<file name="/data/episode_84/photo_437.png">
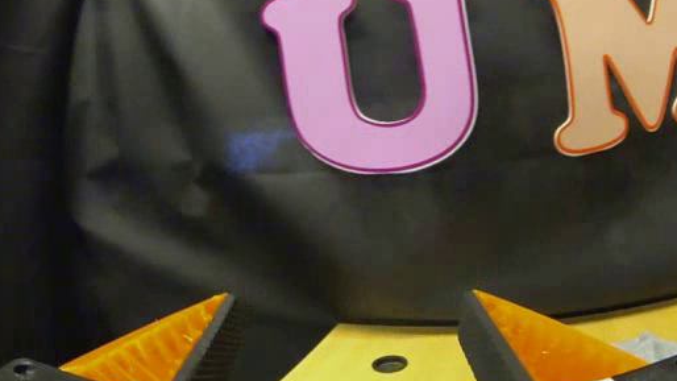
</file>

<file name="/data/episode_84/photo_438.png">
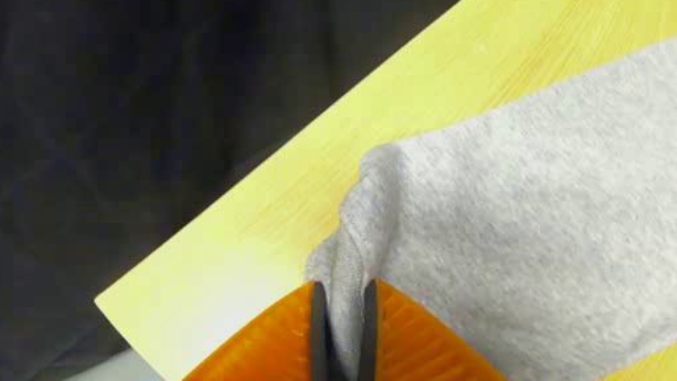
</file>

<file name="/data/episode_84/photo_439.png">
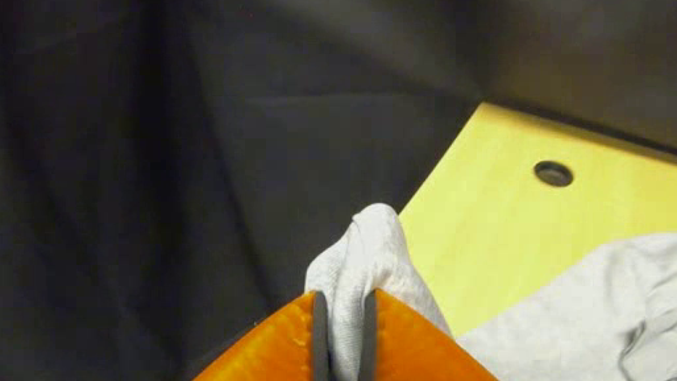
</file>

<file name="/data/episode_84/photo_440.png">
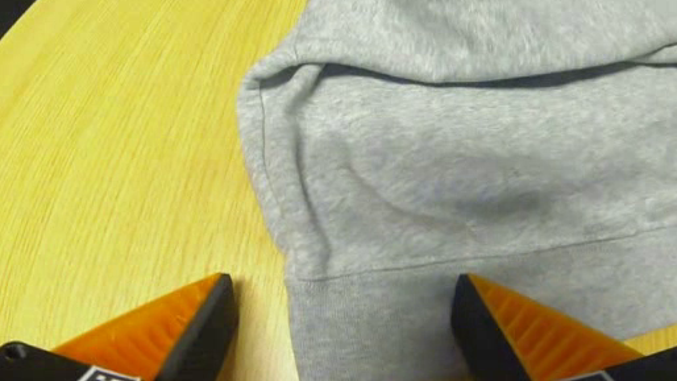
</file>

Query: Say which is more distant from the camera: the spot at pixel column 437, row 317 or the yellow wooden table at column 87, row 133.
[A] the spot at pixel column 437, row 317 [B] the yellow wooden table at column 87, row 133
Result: [B] the yellow wooden table at column 87, row 133
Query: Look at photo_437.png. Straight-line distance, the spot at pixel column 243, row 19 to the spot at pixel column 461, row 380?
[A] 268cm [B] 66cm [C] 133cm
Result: [B] 66cm
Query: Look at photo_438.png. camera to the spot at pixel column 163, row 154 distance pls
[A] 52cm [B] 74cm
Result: [A] 52cm
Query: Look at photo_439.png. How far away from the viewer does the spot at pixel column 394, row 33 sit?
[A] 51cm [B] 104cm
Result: [A] 51cm
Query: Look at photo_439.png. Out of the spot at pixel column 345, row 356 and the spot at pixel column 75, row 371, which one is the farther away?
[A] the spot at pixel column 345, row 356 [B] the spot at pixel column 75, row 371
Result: [B] the spot at pixel column 75, row 371
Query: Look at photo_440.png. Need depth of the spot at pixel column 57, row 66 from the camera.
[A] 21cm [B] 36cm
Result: [A] 21cm
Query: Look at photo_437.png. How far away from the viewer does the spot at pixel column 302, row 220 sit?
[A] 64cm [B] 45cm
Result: [A] 64cm
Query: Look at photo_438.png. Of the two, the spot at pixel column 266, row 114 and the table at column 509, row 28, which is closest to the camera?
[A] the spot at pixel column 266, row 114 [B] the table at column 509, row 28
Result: [B] the table at column 509, row 28
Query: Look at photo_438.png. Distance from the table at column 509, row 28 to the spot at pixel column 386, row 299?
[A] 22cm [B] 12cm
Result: [A] 22cm
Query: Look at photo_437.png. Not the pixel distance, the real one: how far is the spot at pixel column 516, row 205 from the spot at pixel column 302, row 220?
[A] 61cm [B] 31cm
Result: [B] 31cm
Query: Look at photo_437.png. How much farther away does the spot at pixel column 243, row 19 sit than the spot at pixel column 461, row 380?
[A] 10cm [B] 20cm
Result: [A] 10cm
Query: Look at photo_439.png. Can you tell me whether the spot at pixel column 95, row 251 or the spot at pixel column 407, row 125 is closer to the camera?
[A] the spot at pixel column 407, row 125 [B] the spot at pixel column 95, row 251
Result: [B] the spot at pixel column 95, row 251
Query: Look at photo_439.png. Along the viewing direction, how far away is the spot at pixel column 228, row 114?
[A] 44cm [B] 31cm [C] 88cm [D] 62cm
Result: [D] 62cm
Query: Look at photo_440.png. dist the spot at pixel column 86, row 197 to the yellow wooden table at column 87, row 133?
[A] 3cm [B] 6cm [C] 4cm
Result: [C] 4cm
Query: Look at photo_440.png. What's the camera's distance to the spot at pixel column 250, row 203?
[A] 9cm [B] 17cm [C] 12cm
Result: [B] 17cm
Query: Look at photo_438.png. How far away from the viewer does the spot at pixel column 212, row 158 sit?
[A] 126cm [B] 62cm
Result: [B] 62cm
